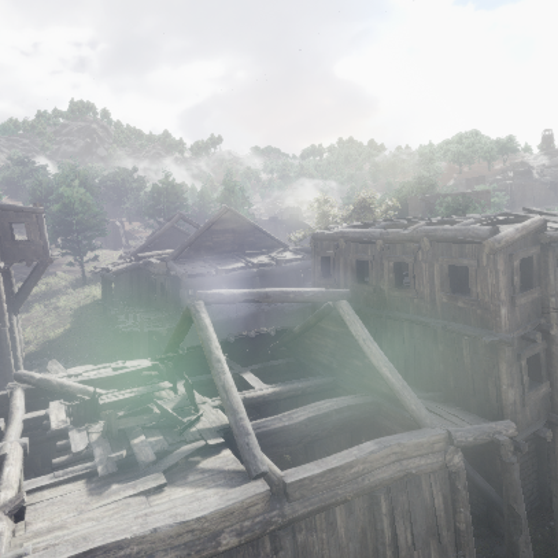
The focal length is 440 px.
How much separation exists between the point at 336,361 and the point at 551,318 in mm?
6520

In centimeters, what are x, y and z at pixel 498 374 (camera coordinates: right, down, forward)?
(611, 263, 1272)

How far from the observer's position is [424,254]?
47.3 feet

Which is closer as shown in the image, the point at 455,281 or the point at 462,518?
the point at 462,518

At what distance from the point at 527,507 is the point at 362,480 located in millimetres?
10621

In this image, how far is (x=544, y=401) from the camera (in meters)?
13.6

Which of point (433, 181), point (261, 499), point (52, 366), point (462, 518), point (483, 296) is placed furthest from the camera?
point (433, 181)

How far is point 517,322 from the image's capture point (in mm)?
12854

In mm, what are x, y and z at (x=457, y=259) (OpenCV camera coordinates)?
(5290, -613, 13204)

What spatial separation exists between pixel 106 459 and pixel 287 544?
419 cm

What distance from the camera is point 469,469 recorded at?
46.8ft

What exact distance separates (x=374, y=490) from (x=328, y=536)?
1354 mm

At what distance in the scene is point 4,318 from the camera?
20330mm

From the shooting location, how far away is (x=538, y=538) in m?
15.9

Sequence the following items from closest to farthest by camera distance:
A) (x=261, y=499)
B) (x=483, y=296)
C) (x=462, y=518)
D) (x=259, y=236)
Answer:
(x=261, y=499), (x=462, y=518), (x=483, y=296), (x=259, y=236)

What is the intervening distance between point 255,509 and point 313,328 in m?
7.90

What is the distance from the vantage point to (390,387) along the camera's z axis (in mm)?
12236

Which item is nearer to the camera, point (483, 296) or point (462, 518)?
point (462, 518)

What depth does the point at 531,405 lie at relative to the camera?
13.2m

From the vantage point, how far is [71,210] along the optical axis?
129 ft

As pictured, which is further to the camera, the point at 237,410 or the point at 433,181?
the point at 433,181

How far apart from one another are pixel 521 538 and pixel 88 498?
1085 cm

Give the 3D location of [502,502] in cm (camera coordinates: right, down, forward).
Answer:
(642, 637, 1346)
